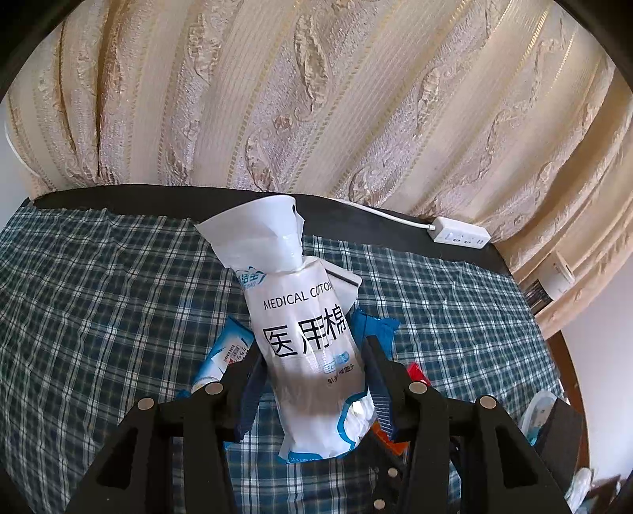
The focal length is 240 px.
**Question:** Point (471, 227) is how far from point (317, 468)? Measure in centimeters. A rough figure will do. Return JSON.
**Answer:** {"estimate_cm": 52}

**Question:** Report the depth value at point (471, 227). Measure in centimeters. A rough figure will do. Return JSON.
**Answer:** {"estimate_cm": 45}

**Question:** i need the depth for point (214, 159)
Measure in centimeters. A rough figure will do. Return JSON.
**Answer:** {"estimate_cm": 31}

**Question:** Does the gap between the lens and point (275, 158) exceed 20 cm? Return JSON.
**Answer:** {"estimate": true}

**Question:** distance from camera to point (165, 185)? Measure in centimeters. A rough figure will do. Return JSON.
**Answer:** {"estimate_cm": 32}

